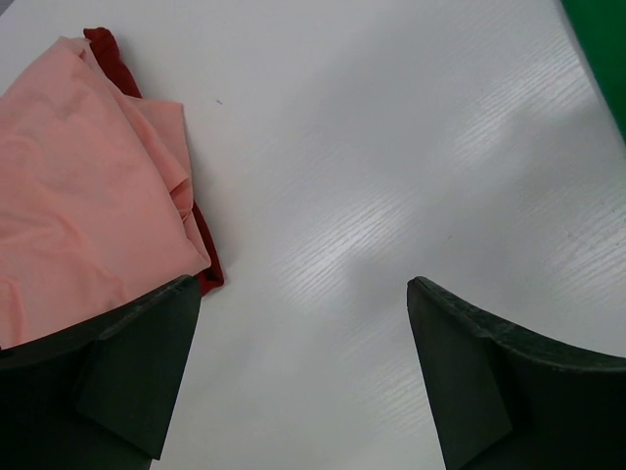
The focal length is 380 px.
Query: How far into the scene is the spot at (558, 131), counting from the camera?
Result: 27.5 cm or so.
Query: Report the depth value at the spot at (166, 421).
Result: 12.0 cm.
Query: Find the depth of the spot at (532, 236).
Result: It's roughly 27.8 cm from the lens.
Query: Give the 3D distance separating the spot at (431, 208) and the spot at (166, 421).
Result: My estimate is 23.7 cm.
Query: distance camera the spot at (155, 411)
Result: It's about 11.0 cm away.
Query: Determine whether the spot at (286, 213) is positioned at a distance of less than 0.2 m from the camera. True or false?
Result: false
